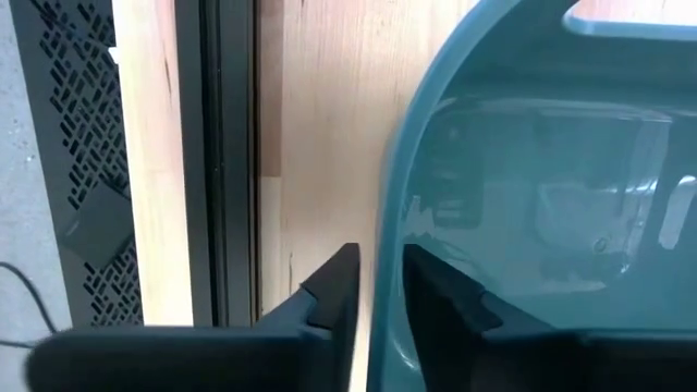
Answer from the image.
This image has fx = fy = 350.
* **deeper of point column 4, row 135 and point column 249, row 313:** point column 4, row 135
* **point column 403, row 118 camera distance:** 0.121 m
* **lens-to-point column 460, row 200 distance:** 0.121 m
